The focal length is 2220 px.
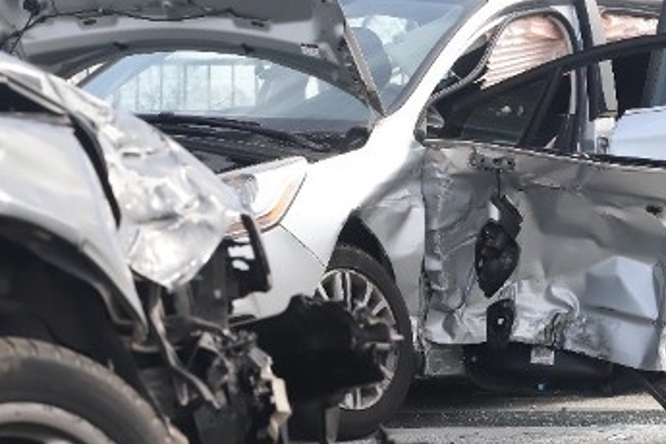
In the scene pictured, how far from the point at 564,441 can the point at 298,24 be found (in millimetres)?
2077

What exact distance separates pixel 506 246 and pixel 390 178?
68cm

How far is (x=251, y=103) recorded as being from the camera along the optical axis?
8830 mm

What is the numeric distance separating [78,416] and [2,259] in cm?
35

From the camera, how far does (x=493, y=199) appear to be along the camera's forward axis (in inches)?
347

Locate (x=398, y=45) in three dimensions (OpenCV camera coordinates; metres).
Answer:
(0.27, -0.74, 9.26)

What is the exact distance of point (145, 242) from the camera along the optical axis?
4.35 meters

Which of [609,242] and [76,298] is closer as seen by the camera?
[76,298]

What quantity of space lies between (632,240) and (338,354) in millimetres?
3360

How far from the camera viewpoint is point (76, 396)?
4.05 m

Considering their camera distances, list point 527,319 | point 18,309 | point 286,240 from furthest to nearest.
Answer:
point 527,319 → point 286,240 → point 18,309

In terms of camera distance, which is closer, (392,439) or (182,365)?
(182,365)

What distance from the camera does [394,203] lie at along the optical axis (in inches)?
334

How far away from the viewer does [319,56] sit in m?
7.87

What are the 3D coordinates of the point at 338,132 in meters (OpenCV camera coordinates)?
(0.02, -0.34, 8.51)

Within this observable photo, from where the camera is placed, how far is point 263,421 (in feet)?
15.6

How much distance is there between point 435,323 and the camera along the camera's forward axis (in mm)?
8740

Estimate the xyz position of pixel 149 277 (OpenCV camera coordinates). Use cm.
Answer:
(-35, 11, 430)

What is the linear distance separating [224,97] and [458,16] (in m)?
1.11

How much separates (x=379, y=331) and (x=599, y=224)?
3263mm

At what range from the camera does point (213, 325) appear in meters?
4.62

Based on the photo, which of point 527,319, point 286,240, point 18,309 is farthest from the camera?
point 527,319

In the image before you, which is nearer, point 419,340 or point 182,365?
point 182,365
